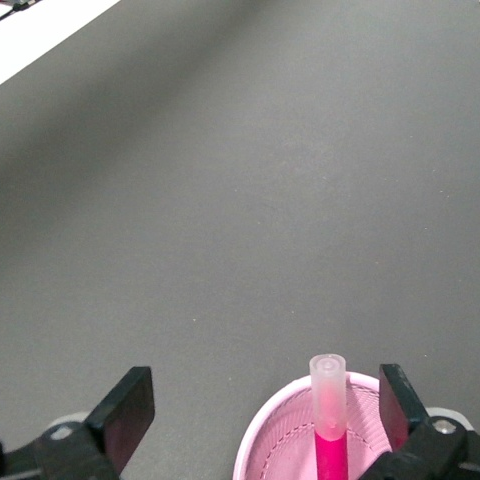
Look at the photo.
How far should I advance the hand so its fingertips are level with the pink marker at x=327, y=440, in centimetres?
1.5 centimetres
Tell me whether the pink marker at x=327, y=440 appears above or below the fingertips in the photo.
below
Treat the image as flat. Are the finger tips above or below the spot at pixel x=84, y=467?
above
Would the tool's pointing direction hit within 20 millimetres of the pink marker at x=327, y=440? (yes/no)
no
